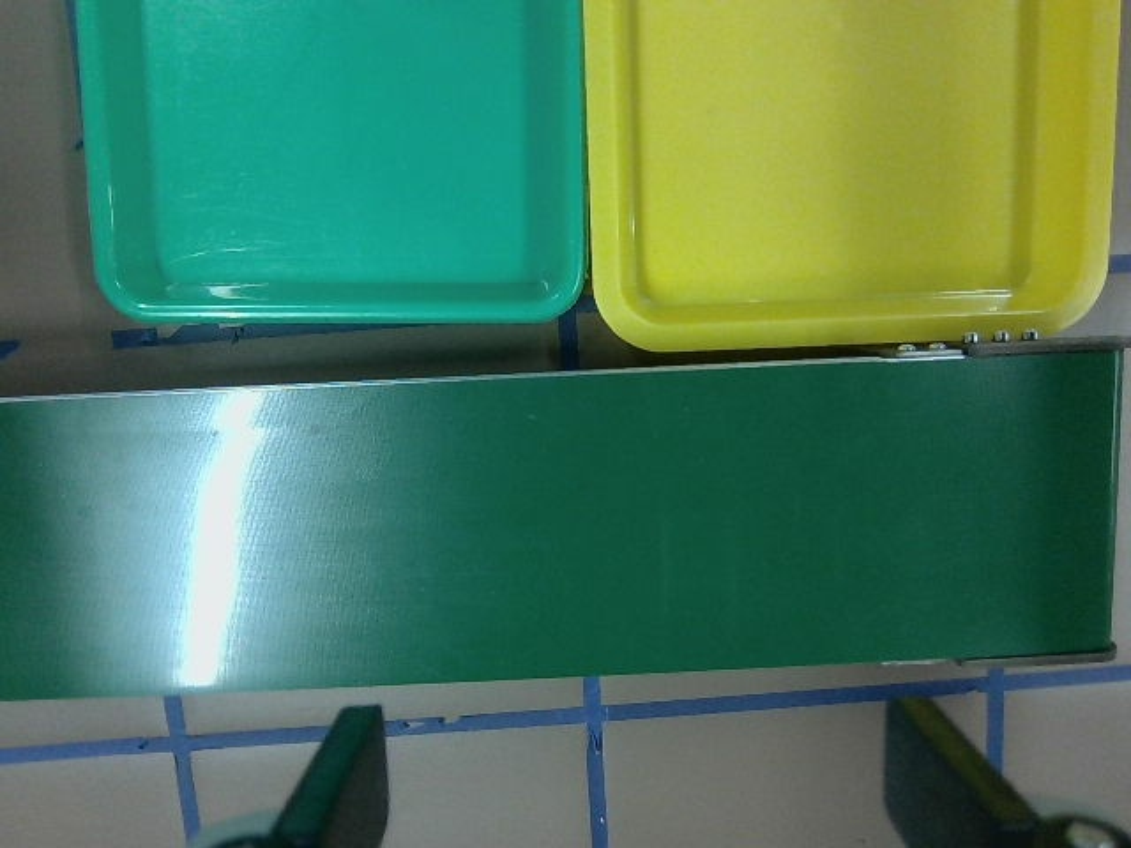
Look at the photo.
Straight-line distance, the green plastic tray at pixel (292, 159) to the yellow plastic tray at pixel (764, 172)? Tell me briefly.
Looks like 25.0 centimeters.
